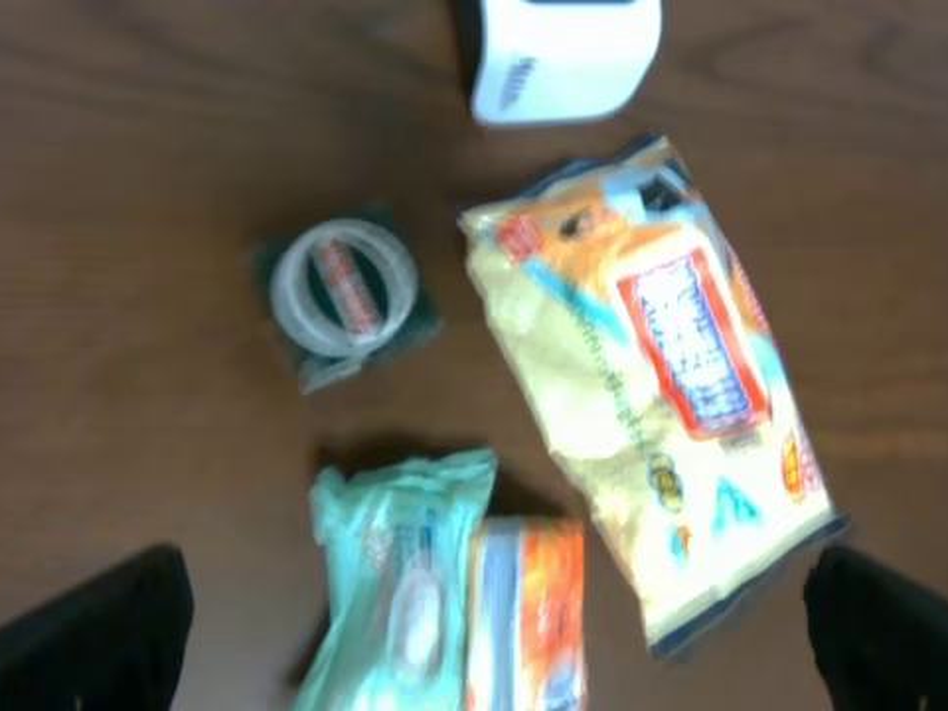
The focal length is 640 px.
Is the packet at (x=627, y=316) small enough across to fit a 8.4 cm opening? no
From this vantage point, how far off is the packet at (x=627, y=316)? Seen from the camera, the packet at (x=627, y=316) lies at a depth of 29 cm.
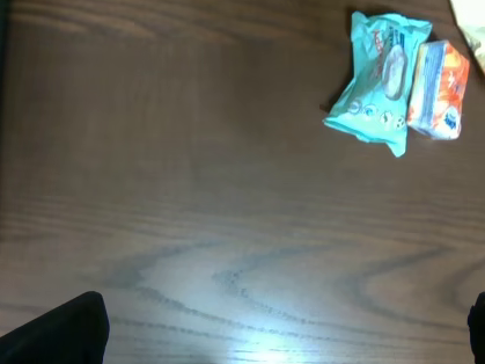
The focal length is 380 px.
From this vantage point, how far off is the orange packet? Seen from the camera, the orange packet lies at a depth of 31 cm.
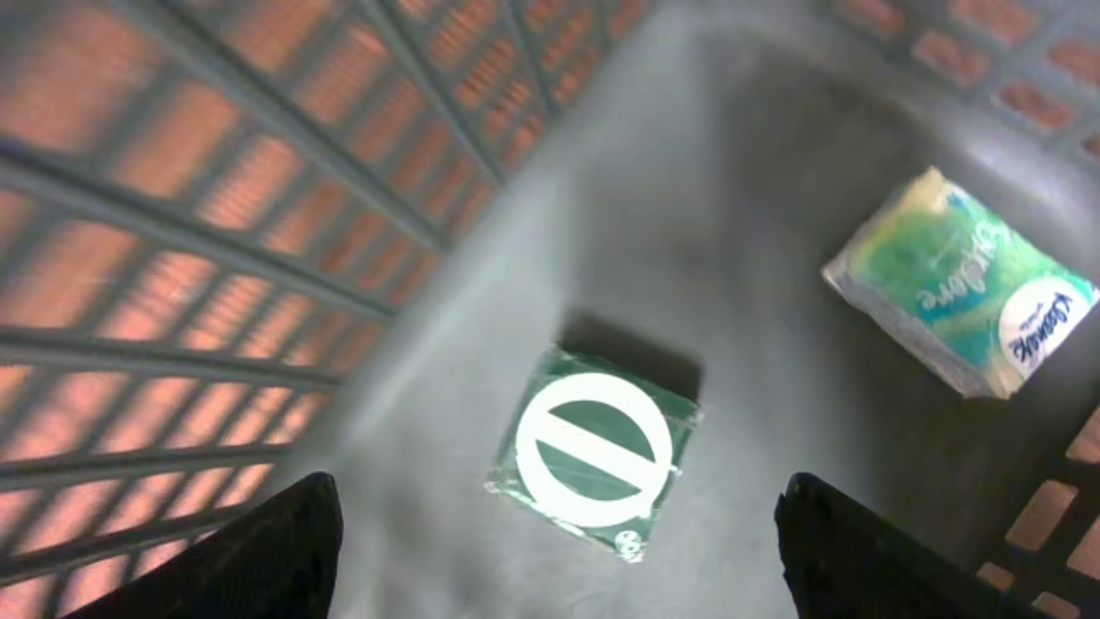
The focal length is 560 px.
From this vantage point, how far off is the green box? Seen from the camera, the green box lies at a depth of 21 cm.
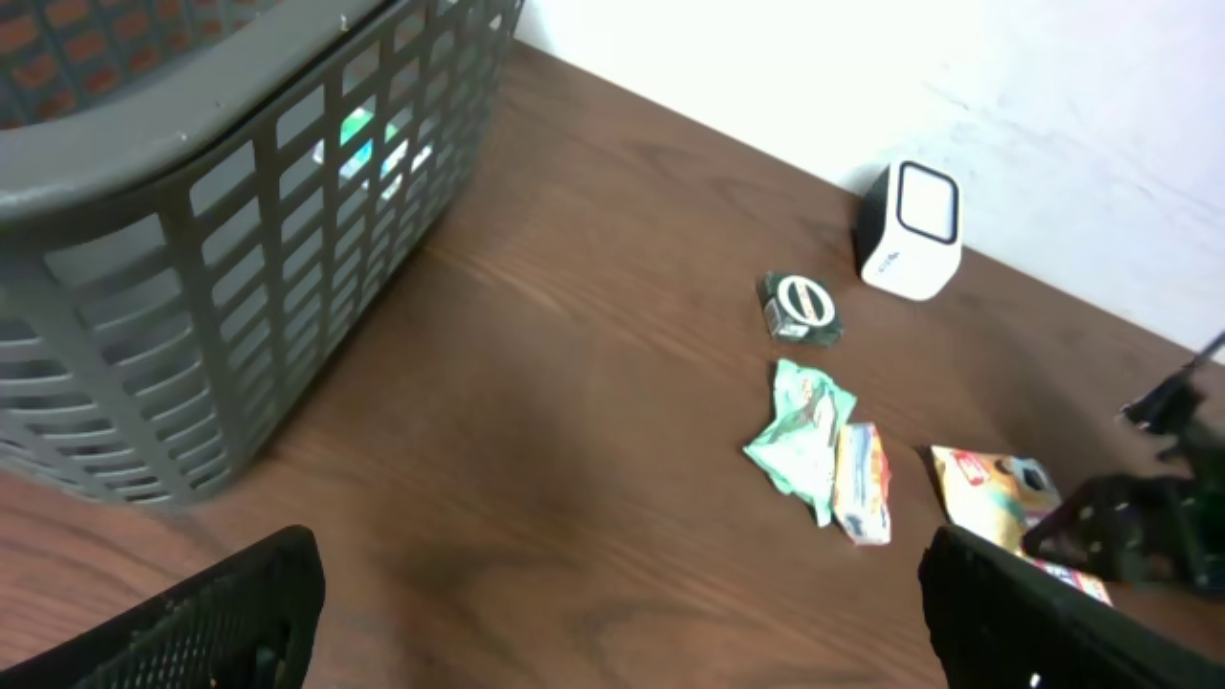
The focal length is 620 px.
From this vantage point, how far off is the snack bag at (x=862, y=477)? Seen from the camera, the snack bag at (x=862, y=477) lies at a depth of 45 cm.
